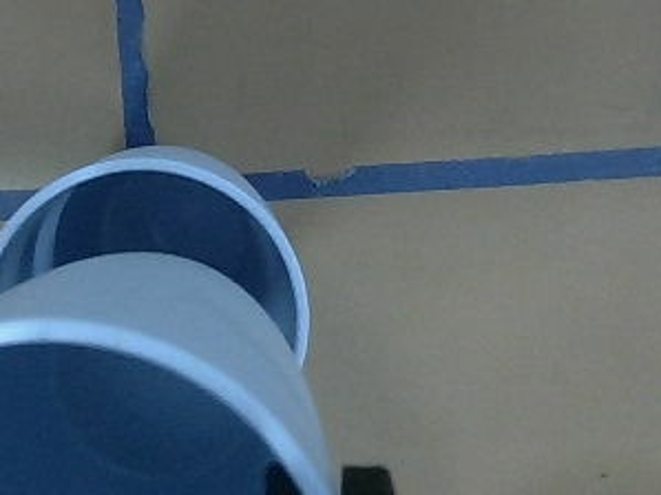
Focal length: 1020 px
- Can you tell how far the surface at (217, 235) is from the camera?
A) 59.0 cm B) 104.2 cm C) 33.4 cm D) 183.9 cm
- C) 33.4 cm
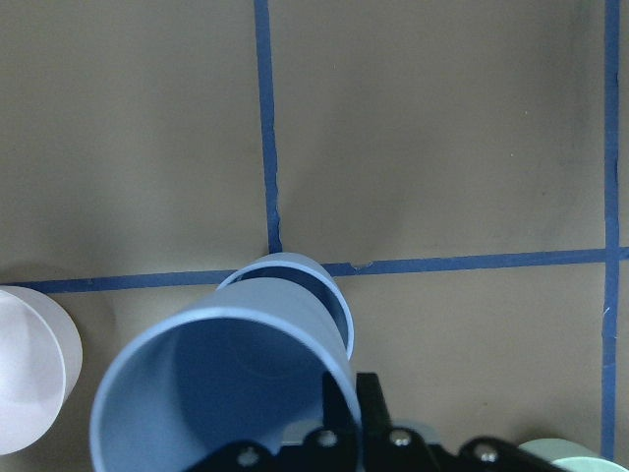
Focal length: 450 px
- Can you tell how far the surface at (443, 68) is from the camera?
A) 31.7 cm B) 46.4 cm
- A) 31.7 cm
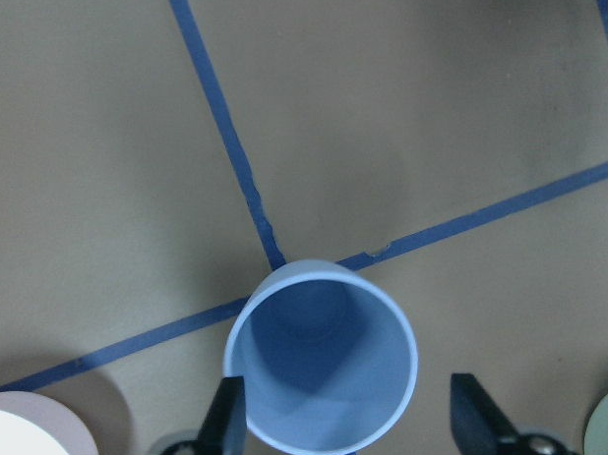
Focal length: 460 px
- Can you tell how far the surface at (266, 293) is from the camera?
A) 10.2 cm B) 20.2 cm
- B) 20.2 cm
